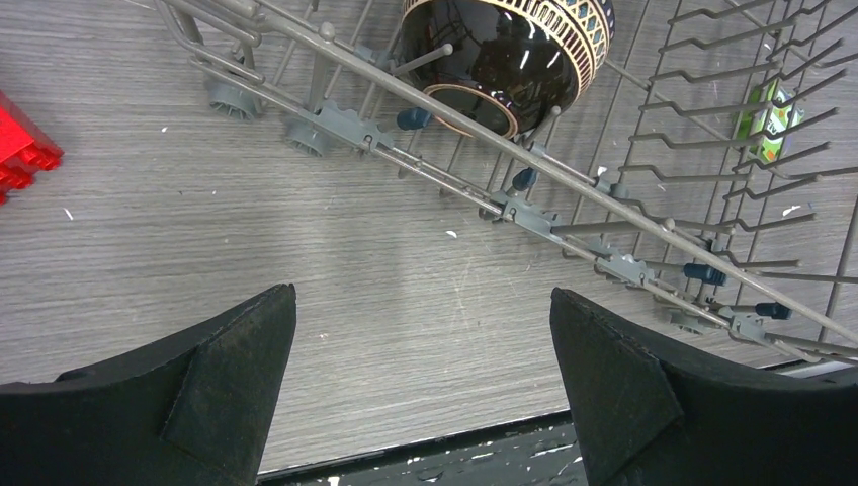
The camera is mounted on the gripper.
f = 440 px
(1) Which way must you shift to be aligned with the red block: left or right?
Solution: left
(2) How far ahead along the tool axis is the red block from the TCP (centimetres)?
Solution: 9.2 cm
